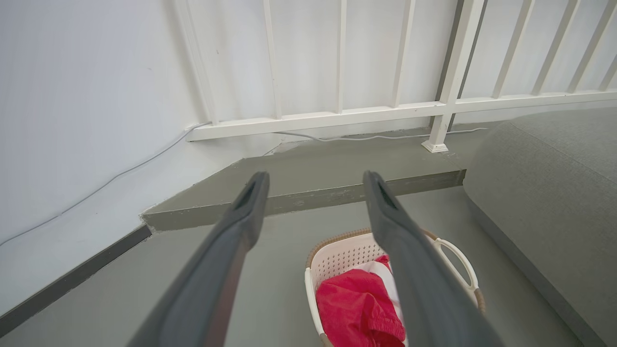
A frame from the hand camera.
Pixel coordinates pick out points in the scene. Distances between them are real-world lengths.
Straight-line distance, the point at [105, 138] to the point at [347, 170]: 675 millimeters.
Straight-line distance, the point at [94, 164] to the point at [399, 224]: 696 millimeters.
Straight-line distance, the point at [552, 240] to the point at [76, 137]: 982 millimeters.
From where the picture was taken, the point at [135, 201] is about 637 millimeters away.
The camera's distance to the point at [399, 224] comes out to 77 millimeters.
